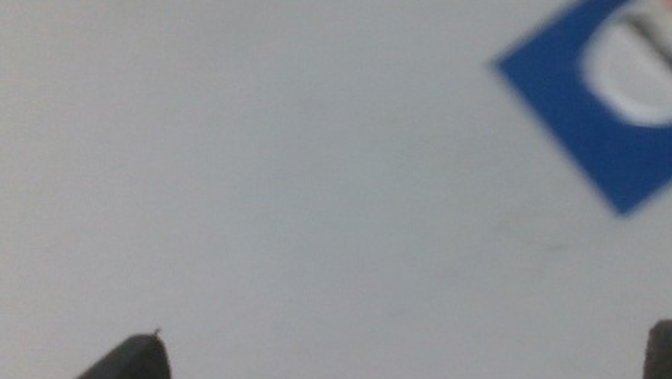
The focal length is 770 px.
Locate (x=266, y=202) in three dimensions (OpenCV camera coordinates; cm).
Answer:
(-3.6, 0.7, 40.9)

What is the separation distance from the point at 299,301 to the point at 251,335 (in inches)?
1.18

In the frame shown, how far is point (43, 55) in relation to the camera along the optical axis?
46.8cm

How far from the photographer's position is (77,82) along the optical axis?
458 millimetres

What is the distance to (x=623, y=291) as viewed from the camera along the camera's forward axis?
1.099 ft

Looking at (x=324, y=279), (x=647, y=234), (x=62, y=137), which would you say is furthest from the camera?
(x=62, y=137)

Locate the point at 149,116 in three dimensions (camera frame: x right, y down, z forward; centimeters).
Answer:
(-10.4, -4.1, 44.1)

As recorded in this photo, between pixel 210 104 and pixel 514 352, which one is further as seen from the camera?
pixel 210 104

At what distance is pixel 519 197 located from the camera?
1.184ft

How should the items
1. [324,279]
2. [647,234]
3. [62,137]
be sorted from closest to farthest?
1. [647,234]
2. [324,279]
3. [62,137]

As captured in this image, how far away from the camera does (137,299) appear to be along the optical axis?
418 mm

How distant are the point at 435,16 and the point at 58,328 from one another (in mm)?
260

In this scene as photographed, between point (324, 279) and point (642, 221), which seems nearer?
point (642, 221)

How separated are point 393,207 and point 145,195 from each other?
0.459ft

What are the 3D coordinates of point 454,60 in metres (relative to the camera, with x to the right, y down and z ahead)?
(0.060, -0.066, 0.390)

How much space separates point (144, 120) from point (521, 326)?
9.29 inches

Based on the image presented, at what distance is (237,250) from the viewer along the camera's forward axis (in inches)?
16.08

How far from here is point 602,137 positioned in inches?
13.75

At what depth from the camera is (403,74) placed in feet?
1.309

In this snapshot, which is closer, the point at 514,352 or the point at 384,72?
the point at 514,352

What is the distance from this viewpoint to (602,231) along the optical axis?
34.3 centimetres

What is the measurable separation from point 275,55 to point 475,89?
0.375 feet
